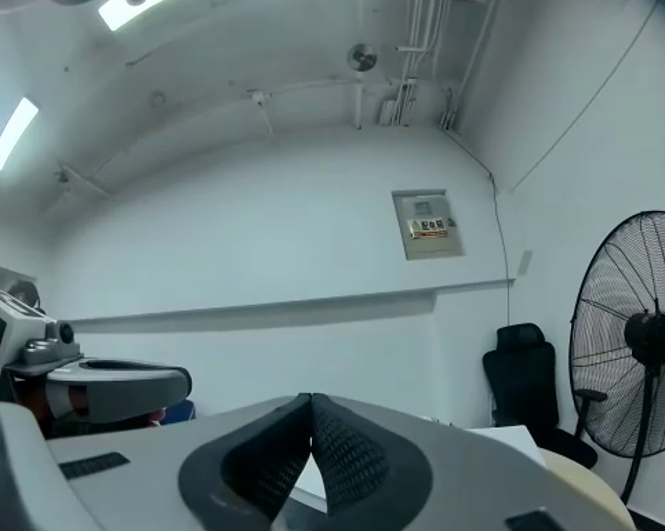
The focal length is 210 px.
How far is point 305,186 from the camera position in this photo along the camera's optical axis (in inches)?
59.37

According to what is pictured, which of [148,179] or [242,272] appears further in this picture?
[148,179]

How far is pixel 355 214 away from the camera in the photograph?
56.26 inches

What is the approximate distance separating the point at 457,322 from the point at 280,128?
2044mm

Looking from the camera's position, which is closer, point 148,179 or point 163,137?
point 163,137

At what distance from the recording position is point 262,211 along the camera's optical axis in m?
1.452

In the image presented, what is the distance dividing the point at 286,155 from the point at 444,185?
4.164 ft

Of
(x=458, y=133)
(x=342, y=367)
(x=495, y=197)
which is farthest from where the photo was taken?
(x=458, y=133)

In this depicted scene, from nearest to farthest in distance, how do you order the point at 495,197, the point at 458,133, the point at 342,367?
the point at 342,367 → the point at 495,197 → the point at 458,133

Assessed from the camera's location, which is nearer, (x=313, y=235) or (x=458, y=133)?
(x=313, y=235)

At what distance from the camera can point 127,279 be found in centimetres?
132.4

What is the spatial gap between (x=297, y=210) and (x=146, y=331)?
62.43 inches

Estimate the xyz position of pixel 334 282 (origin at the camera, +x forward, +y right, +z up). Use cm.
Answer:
(128.3, 1.4, -10.2)

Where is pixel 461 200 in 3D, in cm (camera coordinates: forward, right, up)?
(146.2, 97.6, 50.5)

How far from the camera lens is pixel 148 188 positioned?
161.2cm

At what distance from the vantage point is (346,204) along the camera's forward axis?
145.4 cm

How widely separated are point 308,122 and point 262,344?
1.836m

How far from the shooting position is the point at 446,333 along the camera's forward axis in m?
1.233

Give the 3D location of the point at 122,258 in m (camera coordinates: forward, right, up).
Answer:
(1.388, -1.920, 0.125)

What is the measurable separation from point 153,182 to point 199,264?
3.971 ft

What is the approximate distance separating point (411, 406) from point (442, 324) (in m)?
0.571

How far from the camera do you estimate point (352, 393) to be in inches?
46.65

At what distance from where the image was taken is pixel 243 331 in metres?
1.292
